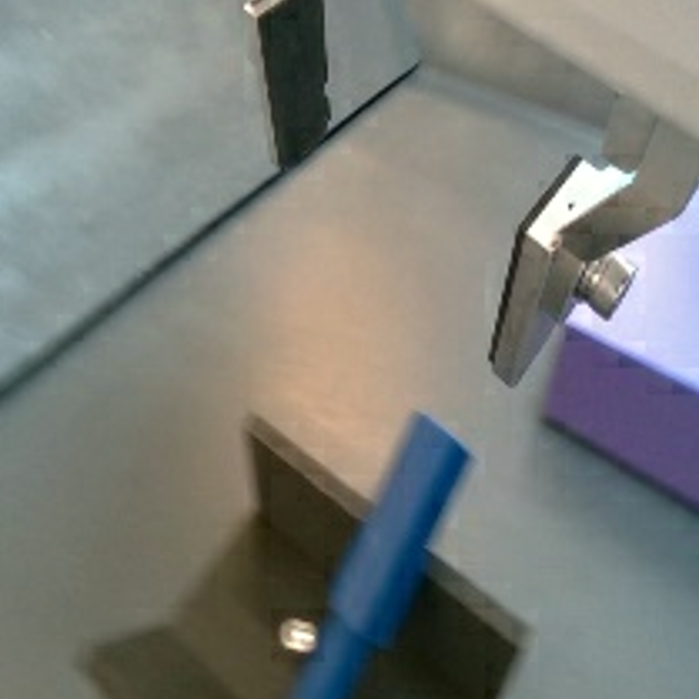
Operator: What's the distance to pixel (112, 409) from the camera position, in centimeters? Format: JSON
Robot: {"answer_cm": 28.0}
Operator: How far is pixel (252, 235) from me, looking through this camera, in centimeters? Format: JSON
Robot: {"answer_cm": 37.3}
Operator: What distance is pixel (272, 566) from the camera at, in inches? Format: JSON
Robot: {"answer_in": 8.8}
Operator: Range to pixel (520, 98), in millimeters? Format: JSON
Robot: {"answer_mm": 506}
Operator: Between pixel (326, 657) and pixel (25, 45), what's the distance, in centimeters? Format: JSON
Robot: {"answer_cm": 31.8}
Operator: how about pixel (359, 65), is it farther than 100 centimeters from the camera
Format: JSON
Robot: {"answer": false}
